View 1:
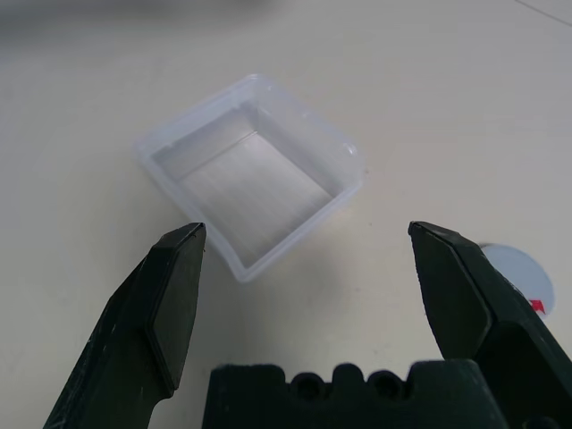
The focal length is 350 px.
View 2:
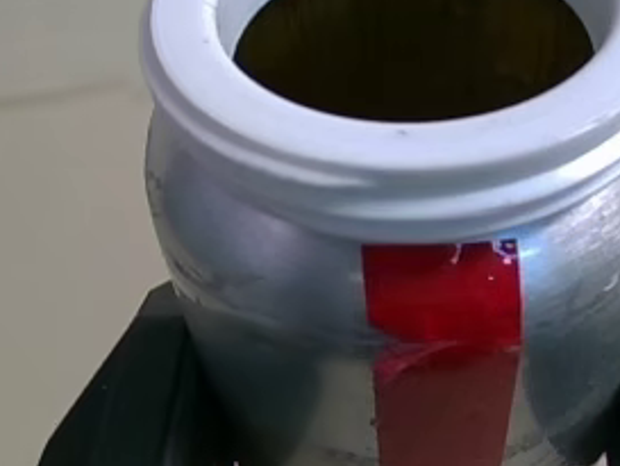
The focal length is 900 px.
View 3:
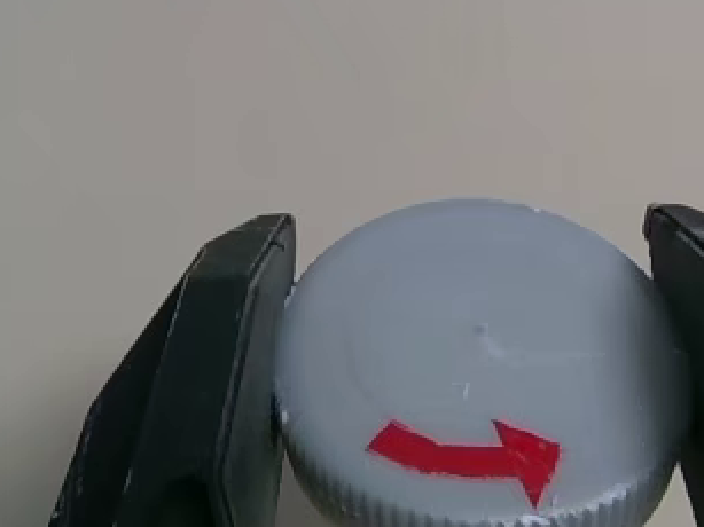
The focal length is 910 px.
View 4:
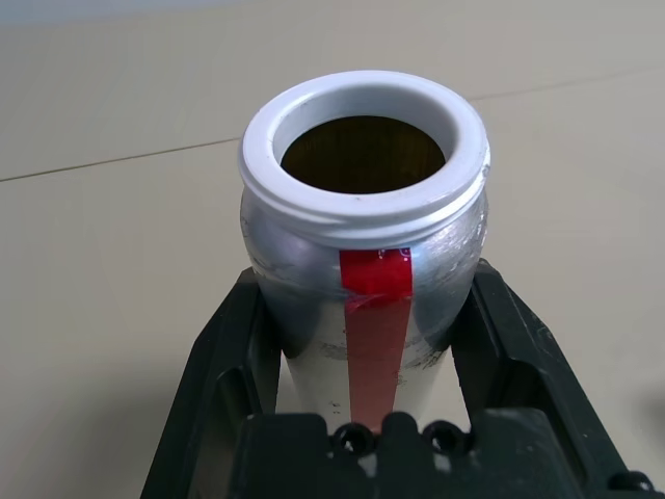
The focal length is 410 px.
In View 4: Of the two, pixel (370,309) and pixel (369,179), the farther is pixel (369,179).
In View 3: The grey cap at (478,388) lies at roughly 4.0 inches from the camera.
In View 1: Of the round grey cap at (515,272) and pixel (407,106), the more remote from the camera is pixel (407,106).
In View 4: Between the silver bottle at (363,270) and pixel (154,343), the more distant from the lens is pixel (154,343).
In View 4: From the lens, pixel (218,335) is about 3.4 inches away.
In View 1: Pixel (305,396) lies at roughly 2.5 inches from the camera.
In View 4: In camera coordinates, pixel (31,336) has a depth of 8.5 inches.
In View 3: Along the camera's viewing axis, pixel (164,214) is 9.2 inches out.
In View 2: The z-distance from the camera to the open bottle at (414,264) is 2.8 inches.
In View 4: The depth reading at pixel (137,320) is 8.6 inches.
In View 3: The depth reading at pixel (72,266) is 8.8 inches.
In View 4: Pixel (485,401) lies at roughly 3.3 inches from the camera.
